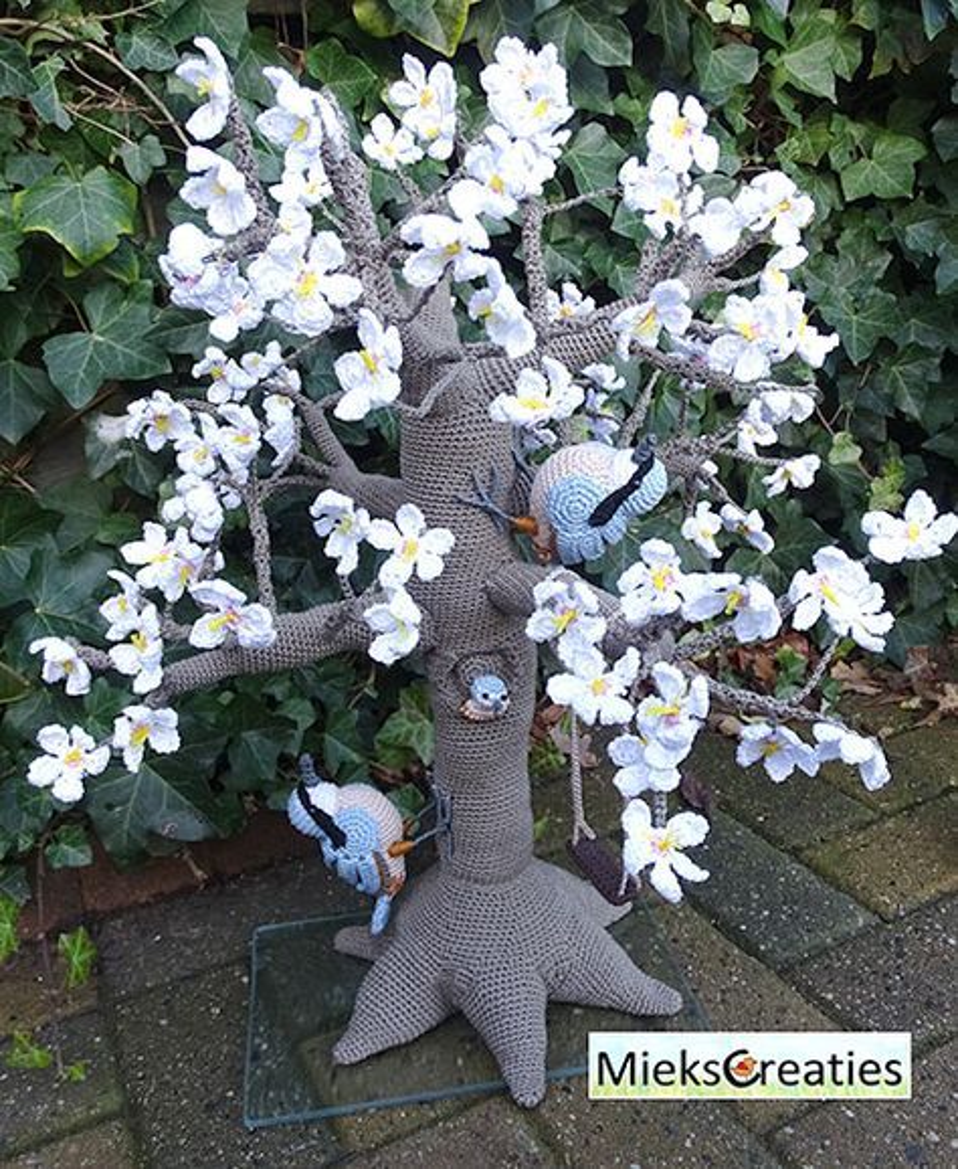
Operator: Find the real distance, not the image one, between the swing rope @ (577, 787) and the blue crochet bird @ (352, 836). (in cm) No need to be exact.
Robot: 15
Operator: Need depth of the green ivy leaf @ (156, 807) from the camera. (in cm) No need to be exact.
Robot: 128
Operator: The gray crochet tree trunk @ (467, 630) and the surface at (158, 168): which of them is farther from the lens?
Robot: surface at (158, 168)
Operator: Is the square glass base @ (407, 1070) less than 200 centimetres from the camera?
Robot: yes
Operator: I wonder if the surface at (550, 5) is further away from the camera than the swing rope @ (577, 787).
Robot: yes
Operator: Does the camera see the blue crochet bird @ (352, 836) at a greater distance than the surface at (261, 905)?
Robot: no
